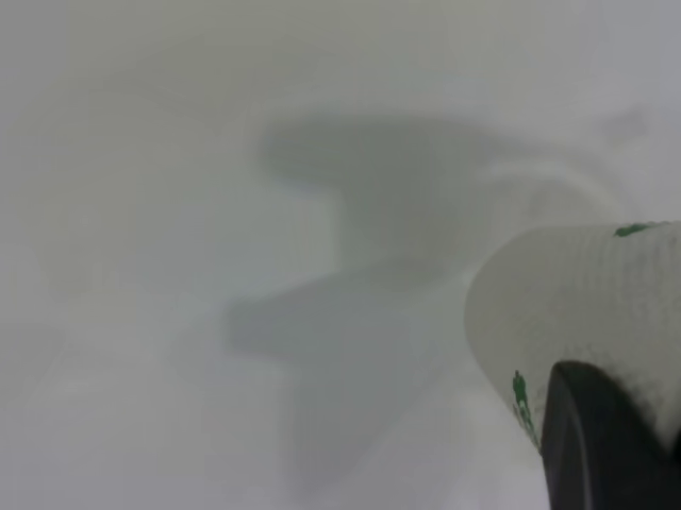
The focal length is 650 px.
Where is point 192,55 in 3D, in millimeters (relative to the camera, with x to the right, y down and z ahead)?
(-71, -95, 301)

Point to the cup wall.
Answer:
(575,298)

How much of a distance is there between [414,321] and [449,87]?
0.107 m

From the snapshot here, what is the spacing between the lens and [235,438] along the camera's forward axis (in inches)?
12.12

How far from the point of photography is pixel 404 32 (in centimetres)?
29.4

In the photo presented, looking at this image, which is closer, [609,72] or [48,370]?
[609,72]

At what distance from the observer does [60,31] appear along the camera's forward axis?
0.305m

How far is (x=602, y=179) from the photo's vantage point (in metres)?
0.291

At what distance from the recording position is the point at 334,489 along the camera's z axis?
30.7cm

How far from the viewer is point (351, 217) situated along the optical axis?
29.8 cm

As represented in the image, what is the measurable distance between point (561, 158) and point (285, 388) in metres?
0.163

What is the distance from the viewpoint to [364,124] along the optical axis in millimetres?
297

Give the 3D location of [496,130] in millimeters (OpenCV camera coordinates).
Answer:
(67, -60, 293)

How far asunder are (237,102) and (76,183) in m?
0.085

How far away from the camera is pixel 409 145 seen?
0.296 metres

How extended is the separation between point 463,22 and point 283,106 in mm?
88
